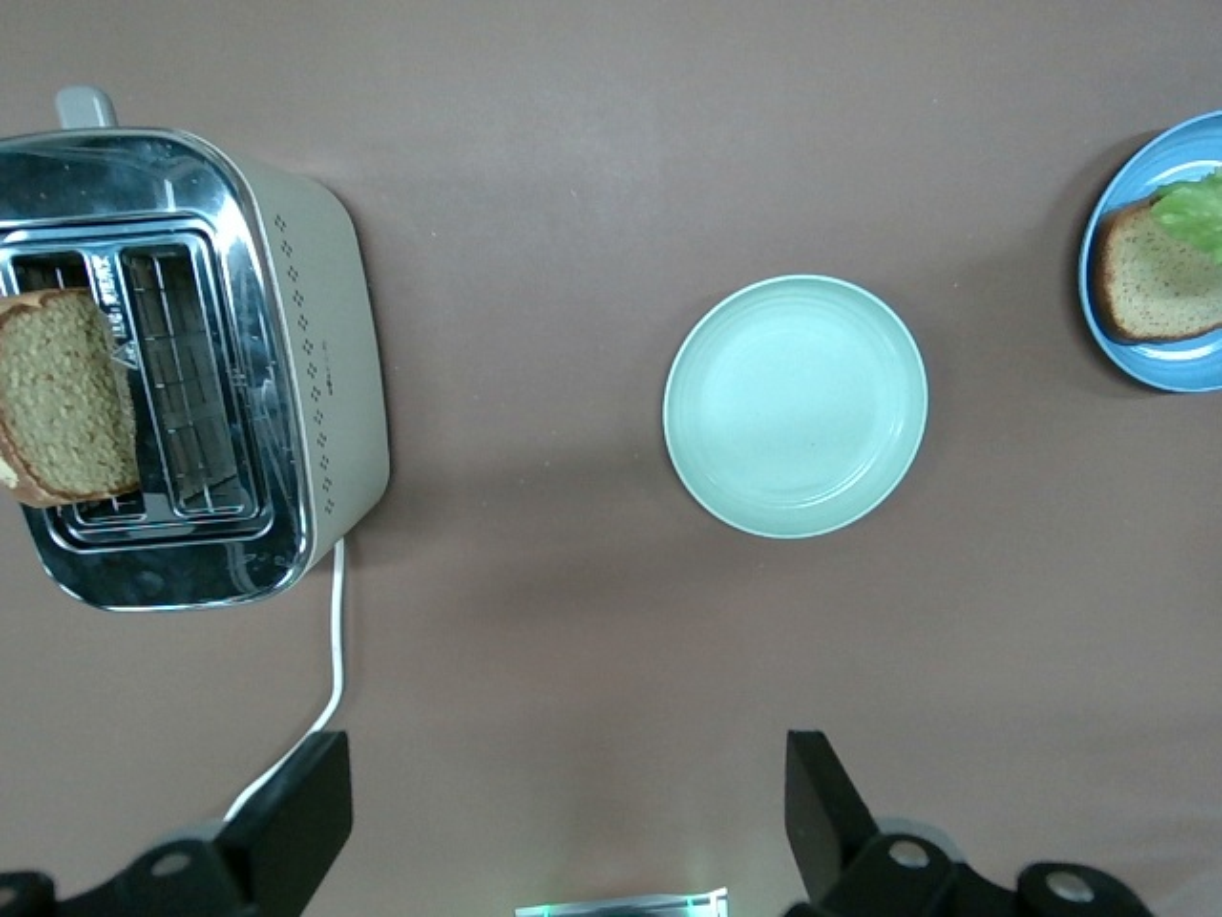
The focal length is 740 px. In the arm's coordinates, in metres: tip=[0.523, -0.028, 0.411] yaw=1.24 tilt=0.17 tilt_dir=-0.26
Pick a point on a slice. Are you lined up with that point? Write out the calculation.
Slice: pixel (65, 402)
Spot straight below the gripper: (595, 406)
Gap right in the picture ≈ -0.262 m
Gap up in the picture ≈ 0.044 m
Picture right, in the arm's axes = (cos(yaw), sin(yaw)) = (cos(1.24), sin(1.24)) = (0.325, 0.946)
Picture up, in the arm's axes = (-sin(yaw), cos(yaw)) = (-0.946, 0.325)
Move = gap right · picture right + gap up · picture up = -0.262 · (0.325, 0.946) + 0.044 · (-0.946, 0.325) = (-0.127, -0.234) m
New position = tip + move = (0.523, -0.028) + (-0.127, -0.234) = (0.396, -0.262) m
Distance to move = √((-0.127)² + (-0.234)²) = 0.266 m
Lined up (within 0.02 m)? 0.266 ≥ 0.02, so no
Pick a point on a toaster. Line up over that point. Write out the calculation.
Toaster: pixel (218, 258)
Spot straight below the gripper: (595, 406)
Gap right in the picture ≈ -0.182 m
Gap up in the picture ≈ 0.112 m
Picture right, in the arm's axes = (cos(yaw), sin(yaw)) = (cos(1.24), sin(1.24)) = (0.325, 0.946)
Picture up, in the arm's axes = (-sin(yaw), cos(yaw)) = (-0.946, 0.325)
Move = gap right · picture right + gap up · picture up = -0.182 · (0.325, 0.946) + 0.112 · (-0.946, 0.325) = (-0.165, -0.136) m
New position = tip + move = (0.523, -0.028) + (-0.165, -0.136) = (0.358, -0.164) m
Distance to move = √((-0.165)² + (-0.136)²) = 0.214 m
Lined up to begin with (within 0.02 m)? 0.214 ≥ 0.02, so no
